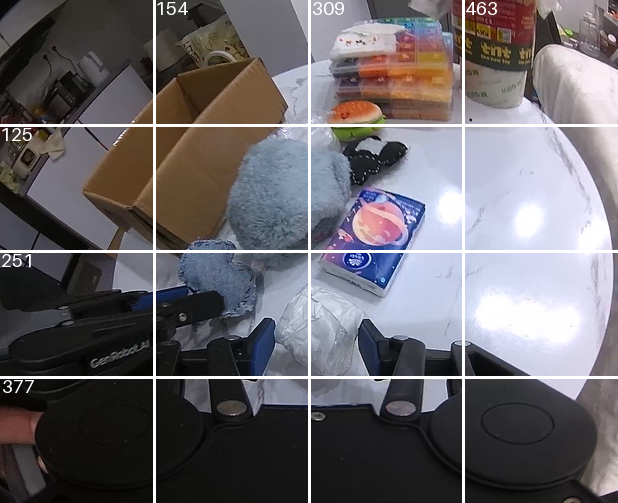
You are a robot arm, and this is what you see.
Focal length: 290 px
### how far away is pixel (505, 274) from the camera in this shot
~7.0 in

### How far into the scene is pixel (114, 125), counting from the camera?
~49.0 in

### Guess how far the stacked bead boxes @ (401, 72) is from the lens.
~9.7 in

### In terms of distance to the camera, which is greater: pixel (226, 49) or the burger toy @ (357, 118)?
pixel (226, 49)

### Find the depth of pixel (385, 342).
~4.1 in

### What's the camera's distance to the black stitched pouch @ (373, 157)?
~9.3 in

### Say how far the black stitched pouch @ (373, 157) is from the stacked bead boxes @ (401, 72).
~4.4 in

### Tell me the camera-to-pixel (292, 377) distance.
~7.6 in

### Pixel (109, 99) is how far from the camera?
~45.3 in

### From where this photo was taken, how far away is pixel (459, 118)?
~10.2 in

